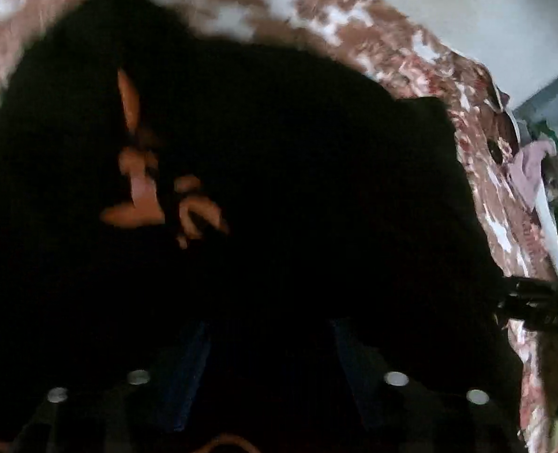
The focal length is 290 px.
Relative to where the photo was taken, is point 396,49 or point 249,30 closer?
point 249,30

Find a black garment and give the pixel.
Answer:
[287, 155]

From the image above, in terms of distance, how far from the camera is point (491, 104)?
0.780 metres

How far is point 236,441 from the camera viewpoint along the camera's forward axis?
120mm

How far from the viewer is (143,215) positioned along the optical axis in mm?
135

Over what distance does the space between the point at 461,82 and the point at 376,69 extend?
476 millimetres

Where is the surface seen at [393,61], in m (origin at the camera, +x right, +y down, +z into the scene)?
(0.245, -0.359, 0.512)

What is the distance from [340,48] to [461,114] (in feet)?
1.414

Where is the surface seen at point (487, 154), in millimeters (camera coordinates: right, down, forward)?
(609, -225, 667)

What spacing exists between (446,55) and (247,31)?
2.370ft

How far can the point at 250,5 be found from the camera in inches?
14.57

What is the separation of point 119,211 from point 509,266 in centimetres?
62.2

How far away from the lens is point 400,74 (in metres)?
0.506

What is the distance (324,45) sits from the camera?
415 mm

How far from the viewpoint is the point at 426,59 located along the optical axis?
0.639 m

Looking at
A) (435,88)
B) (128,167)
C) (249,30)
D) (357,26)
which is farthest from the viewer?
(435,88)

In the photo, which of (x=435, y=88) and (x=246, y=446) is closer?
(x=246, y=446)

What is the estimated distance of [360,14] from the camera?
513mm
